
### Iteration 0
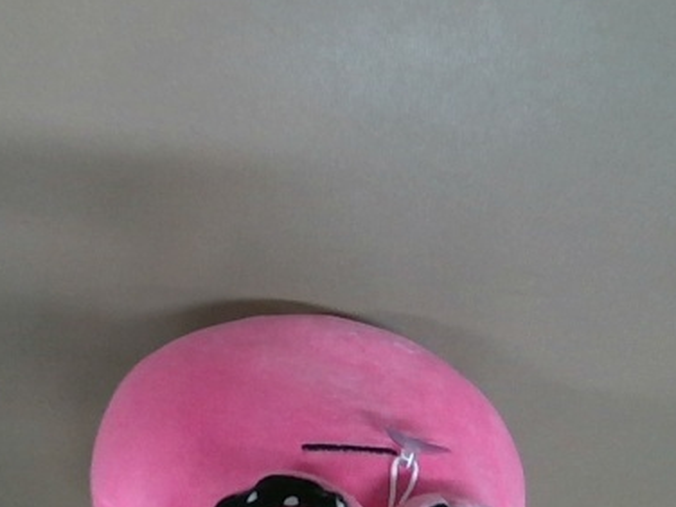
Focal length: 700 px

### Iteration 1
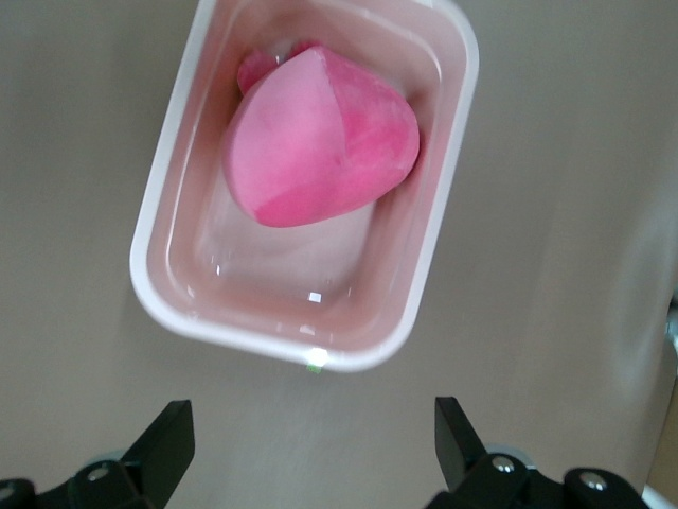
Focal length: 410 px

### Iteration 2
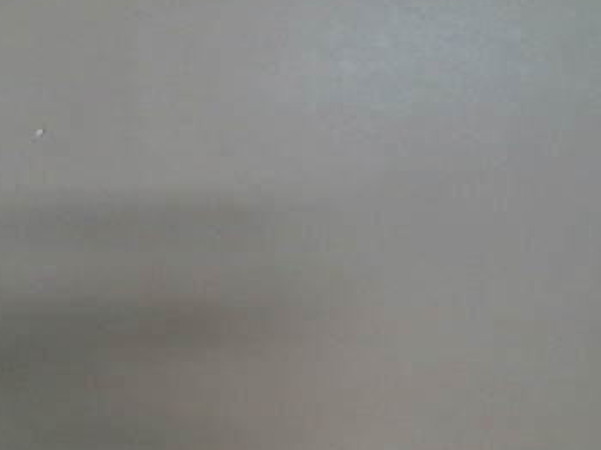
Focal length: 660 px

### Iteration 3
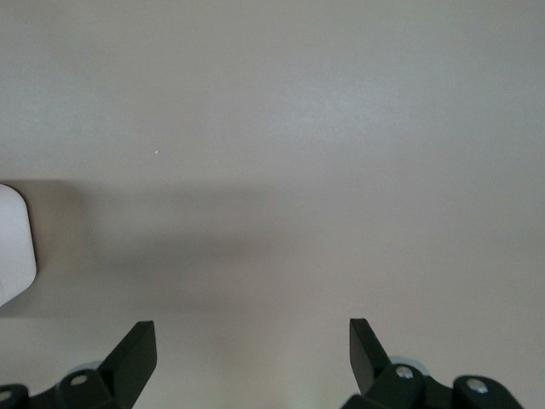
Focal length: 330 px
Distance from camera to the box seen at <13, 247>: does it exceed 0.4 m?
Yes.
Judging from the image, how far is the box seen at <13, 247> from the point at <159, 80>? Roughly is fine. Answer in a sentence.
The estimated distance from the point at <159, 80> to the box seen at <13, 247> is 0.36 m.
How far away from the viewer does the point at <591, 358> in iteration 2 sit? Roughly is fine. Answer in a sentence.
The depth of the point at <591, 358> in iteration 2 is 0.58 m.
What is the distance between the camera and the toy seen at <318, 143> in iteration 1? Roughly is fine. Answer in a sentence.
Measured from the camera, the toy seen at <318, 143> in iteration 1 is 0.34 m away.
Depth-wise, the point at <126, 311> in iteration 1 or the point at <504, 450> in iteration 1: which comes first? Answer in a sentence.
In the comparison between the point at <126, 311> in iteration 1 and the point at <504, 450> in iteration 1, the closer to the camera is the point at <126, 311> in iteration 1.
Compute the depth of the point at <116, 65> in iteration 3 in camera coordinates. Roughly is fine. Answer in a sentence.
The z-distance from the camera to the point at <116, 65> in iteration 3 is 0.53 m.
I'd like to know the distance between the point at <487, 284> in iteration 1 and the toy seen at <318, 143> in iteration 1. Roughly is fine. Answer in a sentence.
From the point at <487, 284> in iteration 1 to the toy seen at <318, 143> in iteration 1 it is 0.29 m.
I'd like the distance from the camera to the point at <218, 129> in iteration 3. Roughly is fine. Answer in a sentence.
From where the picture was taken, the point at <218, 129> in iteration 3 is about 0.55 m away.
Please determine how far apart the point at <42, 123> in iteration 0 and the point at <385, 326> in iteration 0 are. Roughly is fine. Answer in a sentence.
As the crow flies, the point at <42, 123> in iteration 0 to the point at <385, 326> in iteration 0 is 0.20 m.
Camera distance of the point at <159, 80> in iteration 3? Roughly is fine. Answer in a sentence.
By my estimate, the point at <159, 80> in iteration 3 is 0.53 m from the camera.
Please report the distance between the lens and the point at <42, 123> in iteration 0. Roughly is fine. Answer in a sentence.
The point at <42, 123> in iteration 0 has a depth from the camera of 0.33 m.
